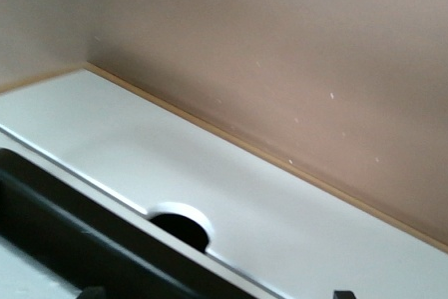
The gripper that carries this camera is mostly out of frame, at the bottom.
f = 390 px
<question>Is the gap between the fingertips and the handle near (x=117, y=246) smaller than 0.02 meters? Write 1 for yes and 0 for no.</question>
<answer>0</answer>
